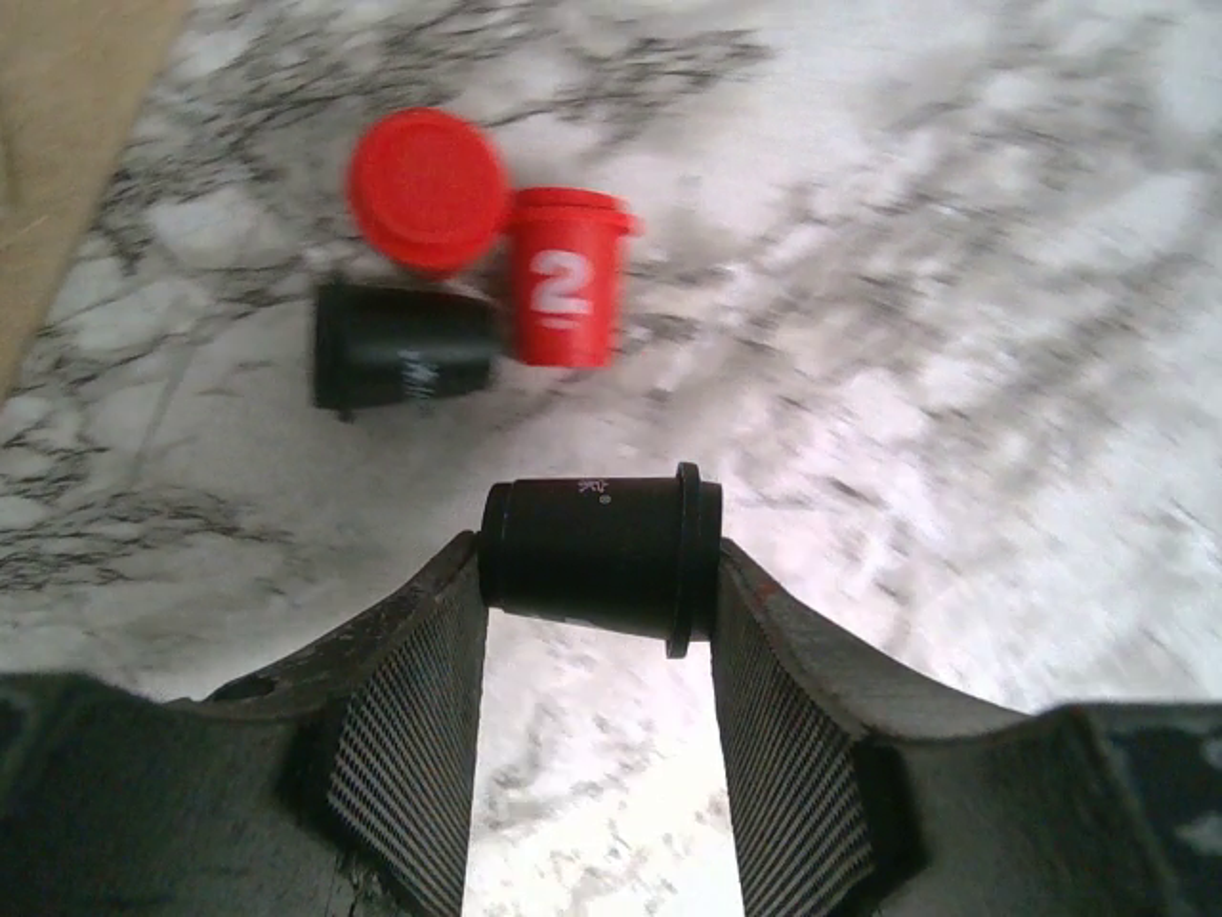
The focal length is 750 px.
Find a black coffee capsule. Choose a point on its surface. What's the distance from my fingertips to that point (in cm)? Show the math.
Where the fingertips would meet: pixel (578, 551), depth ≈ 15.0 cm
Black coffee capsule: pixel (392, 344), depth ≈ 17.3 cm
Ahead = object depth - fingertip depth = 17.3 - 15.0 = 2.3 cm
Right of the fingertips ≈ -4.4 cm
Down from the fingertips ≈ -4.5 cm
Distance = √(ahead² + right² + down²) = √(2.3² + (-4.4)² + (-4.5)²) = 6.7 cm
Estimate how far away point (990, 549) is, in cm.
23.5
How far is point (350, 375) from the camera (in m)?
0.170
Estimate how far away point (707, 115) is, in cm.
22.2
